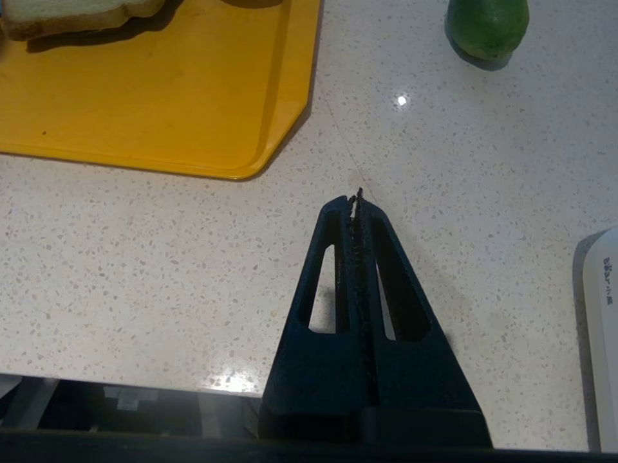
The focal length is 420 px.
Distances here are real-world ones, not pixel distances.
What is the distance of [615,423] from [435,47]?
0.337 metres

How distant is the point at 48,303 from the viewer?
314 mm

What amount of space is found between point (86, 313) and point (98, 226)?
69 millimetres

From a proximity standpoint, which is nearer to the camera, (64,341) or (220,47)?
(64,341)

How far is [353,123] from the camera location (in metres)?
0.367

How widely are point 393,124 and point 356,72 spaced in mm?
61

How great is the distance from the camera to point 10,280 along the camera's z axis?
1.041ft

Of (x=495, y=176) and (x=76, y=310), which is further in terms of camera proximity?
(x=495, y=176)

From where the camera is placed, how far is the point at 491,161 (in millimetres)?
364

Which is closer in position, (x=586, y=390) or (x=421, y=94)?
(x=586, y=390)

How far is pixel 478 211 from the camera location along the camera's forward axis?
1.149 feet

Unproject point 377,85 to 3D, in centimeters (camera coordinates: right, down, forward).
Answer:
(6.3, -13.3, 37.9)

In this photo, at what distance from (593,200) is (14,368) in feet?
1.585

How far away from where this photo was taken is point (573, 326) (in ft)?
1.076

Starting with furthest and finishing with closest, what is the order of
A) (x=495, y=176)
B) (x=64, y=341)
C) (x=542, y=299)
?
1. (x=495, y=176)
2. (x=542, y=299)
3. (x=64, y=341)

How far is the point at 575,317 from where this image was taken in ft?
1.083

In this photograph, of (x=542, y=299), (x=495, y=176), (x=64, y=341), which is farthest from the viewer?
(x=495, y=176)

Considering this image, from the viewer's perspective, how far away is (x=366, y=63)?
384mm

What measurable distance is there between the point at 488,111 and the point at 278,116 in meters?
0.193

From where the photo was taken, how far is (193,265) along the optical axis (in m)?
0.327

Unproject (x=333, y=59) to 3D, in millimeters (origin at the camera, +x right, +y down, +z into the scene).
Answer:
(23, -160, 385)

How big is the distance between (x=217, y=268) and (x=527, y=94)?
32.2cm

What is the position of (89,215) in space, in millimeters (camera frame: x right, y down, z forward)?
(-175, -13, 333)
